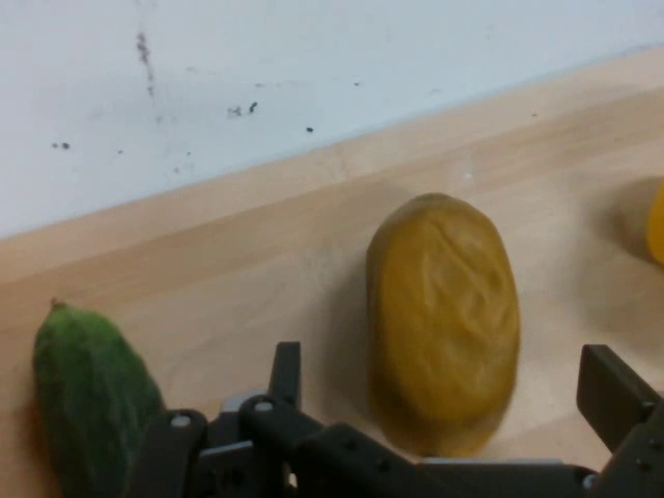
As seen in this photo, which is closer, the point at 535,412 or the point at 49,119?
the point at 535,412

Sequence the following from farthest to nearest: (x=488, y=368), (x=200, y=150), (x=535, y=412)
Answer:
(x=200, y=150), (x=535, y=412), (x=488, y=368)

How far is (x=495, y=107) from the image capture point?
31.1cm

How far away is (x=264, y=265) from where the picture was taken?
10.83 inches

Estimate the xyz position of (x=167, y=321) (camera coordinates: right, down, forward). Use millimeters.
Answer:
(-69, 31, 264)

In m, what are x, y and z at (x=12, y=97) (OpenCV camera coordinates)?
(-0.154, -0.073, 0.306)

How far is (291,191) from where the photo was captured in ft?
0.95

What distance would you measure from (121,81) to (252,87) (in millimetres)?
64

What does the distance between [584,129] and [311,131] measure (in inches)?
5.21

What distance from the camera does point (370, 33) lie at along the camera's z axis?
1.071ft

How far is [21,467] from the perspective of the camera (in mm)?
241

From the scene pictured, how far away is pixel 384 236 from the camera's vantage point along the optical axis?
0.765 ft

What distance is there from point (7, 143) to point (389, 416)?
217 mm

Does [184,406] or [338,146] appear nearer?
[184,406]

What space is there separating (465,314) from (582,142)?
142 millimetres

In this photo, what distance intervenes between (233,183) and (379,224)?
2.75 inches

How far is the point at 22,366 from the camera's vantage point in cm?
25.5

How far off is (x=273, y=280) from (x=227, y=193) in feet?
0.16

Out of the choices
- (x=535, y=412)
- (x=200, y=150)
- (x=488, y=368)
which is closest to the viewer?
(x=488, y=368)

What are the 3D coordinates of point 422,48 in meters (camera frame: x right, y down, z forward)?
(0.046, -0.103, 0.324)

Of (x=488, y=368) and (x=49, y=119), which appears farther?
(x=49, y=119)

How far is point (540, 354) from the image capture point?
0.26 meters

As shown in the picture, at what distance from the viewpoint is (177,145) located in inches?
11.76
